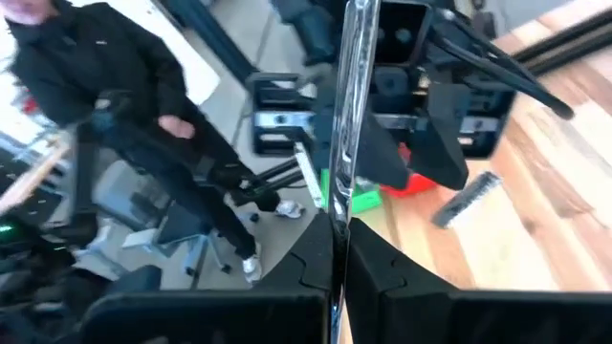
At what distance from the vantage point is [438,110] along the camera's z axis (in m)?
0.185

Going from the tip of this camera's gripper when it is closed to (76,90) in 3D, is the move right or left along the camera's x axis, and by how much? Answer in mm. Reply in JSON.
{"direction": "left", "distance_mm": 841}

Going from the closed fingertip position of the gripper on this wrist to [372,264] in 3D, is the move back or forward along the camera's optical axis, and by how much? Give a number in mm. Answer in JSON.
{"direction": "back", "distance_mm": 40}

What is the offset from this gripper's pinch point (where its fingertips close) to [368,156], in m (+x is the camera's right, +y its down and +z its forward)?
(0.023, -0.027, 0.056)

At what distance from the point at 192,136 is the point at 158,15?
3159 millimetres

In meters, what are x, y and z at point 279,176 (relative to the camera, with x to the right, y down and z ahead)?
(-0.070, 0.009, 0.833)

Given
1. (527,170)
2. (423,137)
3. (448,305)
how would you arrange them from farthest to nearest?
(527,170) → (423,137) → (448,305)

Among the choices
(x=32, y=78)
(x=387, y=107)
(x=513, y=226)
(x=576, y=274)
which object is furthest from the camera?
(x=32, y=78)

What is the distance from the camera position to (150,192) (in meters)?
2.103

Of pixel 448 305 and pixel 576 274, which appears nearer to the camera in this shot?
pixel 448 305

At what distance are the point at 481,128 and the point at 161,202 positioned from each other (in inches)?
88.26

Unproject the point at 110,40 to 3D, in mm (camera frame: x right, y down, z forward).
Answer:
(-723, -489, 1139)

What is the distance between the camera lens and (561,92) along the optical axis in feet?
1.757

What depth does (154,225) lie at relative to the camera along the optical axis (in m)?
1.992

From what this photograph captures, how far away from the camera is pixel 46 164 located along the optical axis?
2.532 m

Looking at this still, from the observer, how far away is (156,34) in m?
1.261

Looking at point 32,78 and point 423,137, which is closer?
point 423,137

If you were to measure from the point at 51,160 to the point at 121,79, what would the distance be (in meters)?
1.990

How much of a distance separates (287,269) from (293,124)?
155 mm

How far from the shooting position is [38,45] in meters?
1.045

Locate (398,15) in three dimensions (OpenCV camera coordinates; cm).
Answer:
(5.8, -9.9, 19.5)

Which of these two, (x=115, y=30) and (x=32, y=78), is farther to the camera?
(x=115, y=30)

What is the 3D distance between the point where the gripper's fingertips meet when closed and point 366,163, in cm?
6.7

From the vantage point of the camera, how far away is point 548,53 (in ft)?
1.950

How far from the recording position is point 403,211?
0.567 meters

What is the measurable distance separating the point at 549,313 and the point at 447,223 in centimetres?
51.8

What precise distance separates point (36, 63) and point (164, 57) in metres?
0.414
